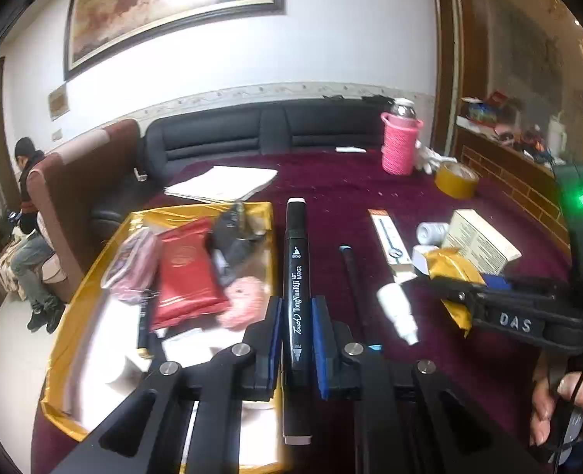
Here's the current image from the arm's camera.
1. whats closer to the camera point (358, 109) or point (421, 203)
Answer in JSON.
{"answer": "point (421, 203)"}
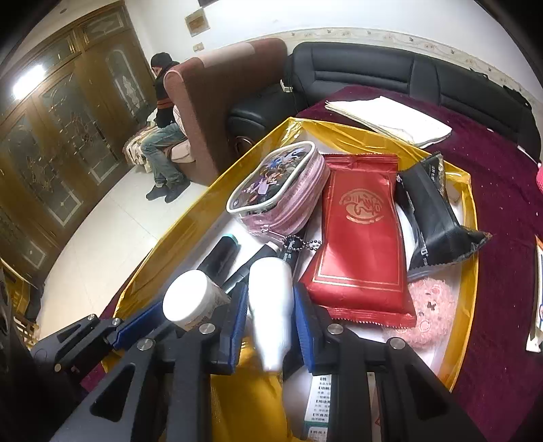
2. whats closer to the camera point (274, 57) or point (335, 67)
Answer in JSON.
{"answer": "point (335, 67)"}
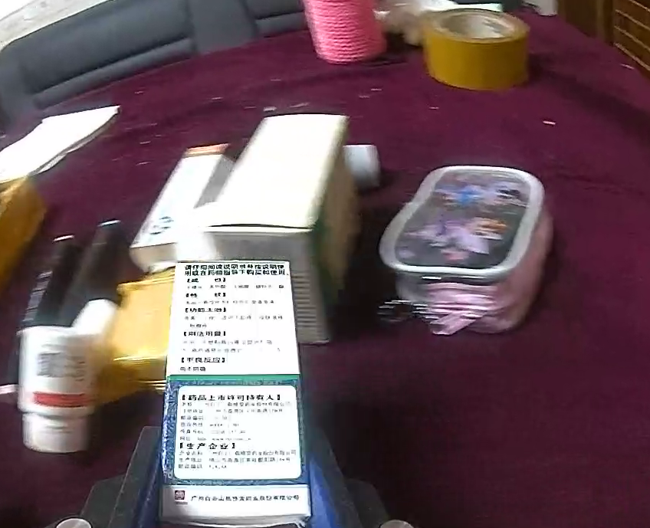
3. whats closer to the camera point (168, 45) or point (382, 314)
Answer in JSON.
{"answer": "point (382, 314)"}
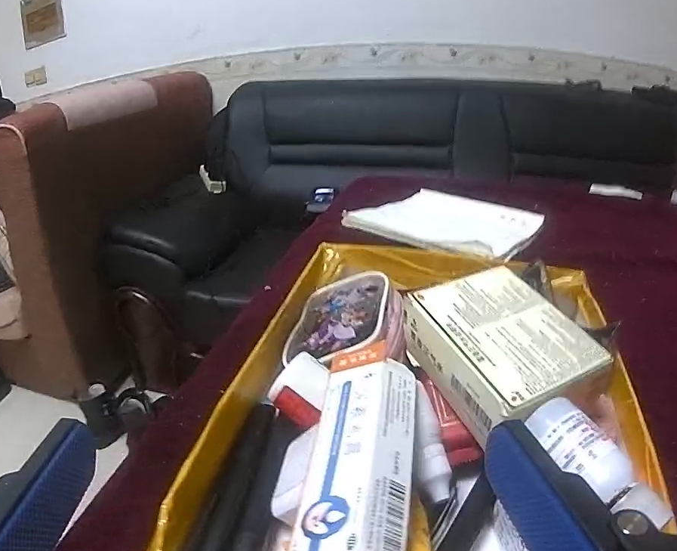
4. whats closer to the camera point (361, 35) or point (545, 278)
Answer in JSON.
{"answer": "point (545, 278)"}
